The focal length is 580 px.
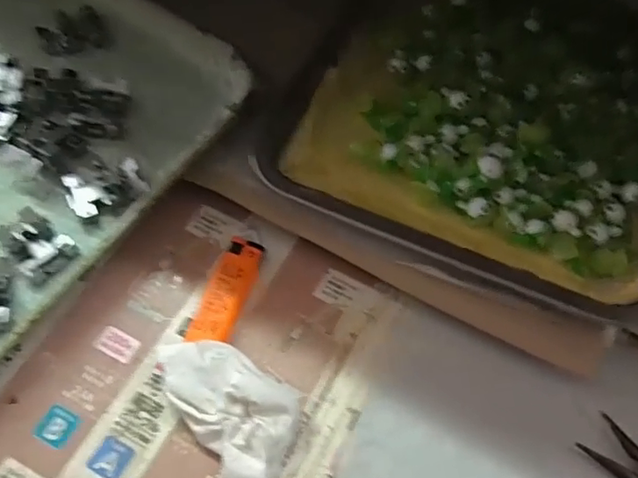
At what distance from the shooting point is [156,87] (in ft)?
1.360

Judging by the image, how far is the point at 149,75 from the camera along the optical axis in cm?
41.9

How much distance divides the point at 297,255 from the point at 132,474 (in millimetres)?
165

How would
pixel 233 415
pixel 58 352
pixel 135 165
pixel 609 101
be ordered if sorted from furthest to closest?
pixel 609 101 → pixel 135 165 → pixel 58 352 → pixel 233 415

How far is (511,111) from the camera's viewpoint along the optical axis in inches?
15.70

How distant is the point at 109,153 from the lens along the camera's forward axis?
38.6 cm

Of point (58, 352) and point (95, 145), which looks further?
point (95, 145)

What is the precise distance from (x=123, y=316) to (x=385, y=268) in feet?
0.540

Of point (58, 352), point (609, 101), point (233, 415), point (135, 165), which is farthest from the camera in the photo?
point (609, 101)

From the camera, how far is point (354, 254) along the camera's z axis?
366 millimetres

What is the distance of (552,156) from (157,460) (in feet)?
1.000

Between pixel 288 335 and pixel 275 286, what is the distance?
0.113ft

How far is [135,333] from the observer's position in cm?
33.9

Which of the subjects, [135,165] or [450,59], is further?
[450,59]

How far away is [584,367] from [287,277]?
186 mm

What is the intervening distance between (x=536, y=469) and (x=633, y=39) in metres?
0.325

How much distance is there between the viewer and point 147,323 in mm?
344

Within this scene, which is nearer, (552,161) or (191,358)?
(191,358)

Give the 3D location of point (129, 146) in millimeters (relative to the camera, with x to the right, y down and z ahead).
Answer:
(-127, -60, 390)

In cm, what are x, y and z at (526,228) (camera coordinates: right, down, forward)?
(12.5, -0.5, 35.4)

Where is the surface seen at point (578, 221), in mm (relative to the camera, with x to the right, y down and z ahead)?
(158, -9, 357)

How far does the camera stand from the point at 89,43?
42.6 cm

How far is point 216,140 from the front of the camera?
0.371 meters
